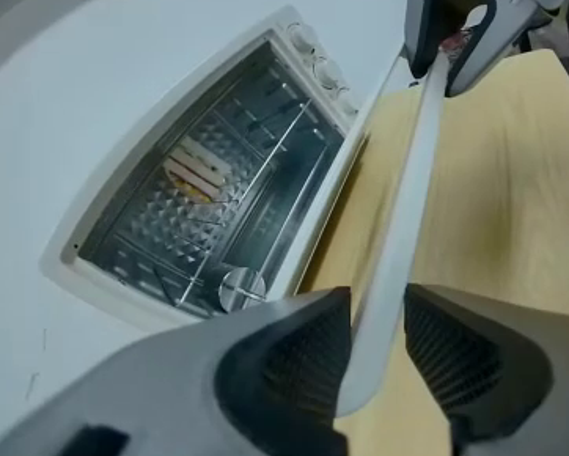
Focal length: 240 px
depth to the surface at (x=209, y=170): 374mm
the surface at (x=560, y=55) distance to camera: 582mm
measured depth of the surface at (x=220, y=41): 486mm
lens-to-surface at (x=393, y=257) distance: 120mm
